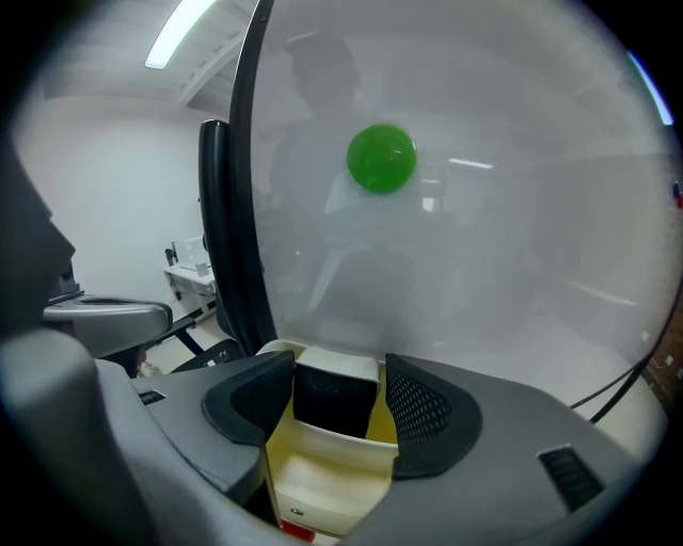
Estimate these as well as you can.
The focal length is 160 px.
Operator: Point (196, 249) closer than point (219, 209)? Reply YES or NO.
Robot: NO.
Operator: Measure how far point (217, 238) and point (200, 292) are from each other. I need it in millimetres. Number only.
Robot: 2248
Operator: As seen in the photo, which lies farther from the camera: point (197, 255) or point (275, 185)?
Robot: point (197, 255)
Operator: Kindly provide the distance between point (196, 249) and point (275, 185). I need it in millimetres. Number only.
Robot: 1550
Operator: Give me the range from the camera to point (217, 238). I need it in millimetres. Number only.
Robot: 93
